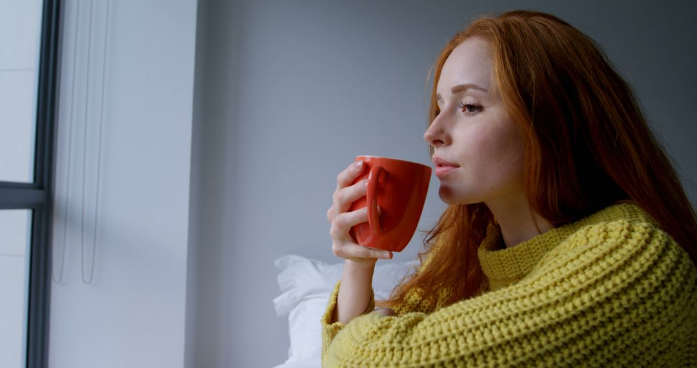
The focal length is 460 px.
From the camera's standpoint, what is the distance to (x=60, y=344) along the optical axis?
167cm

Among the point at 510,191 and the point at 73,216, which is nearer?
the point at 510,191

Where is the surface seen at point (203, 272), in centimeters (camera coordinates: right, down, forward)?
(-59, 36, 187)

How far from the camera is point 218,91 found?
1854 mm

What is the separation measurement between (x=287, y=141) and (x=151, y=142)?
51 cm

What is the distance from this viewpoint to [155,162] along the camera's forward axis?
1.67 meters

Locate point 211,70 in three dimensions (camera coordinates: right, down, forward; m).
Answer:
(-0.56, -0.46, 1.85)

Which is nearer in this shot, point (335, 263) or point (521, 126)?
point (521, 126)

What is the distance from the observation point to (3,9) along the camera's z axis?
149 centimetres

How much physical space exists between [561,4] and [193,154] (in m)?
1.60

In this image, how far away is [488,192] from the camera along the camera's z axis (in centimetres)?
60

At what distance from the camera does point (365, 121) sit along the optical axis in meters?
1.86

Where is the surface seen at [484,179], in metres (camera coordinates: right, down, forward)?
(0.18, -0.01, 0.60)

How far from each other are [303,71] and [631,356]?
5.35ft

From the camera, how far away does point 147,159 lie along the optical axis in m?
1.67

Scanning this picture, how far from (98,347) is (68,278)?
273mm

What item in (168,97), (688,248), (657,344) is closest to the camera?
(657,344)

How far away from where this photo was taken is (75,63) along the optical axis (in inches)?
65.5

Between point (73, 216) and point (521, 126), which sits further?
point (73, 216)

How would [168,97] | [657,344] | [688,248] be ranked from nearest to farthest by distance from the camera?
1. [657,344]
2. [688,248]
3. [168,97]

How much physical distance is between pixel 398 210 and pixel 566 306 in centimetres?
21

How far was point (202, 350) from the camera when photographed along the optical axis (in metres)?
1.87

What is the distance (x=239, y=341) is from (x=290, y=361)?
66cm
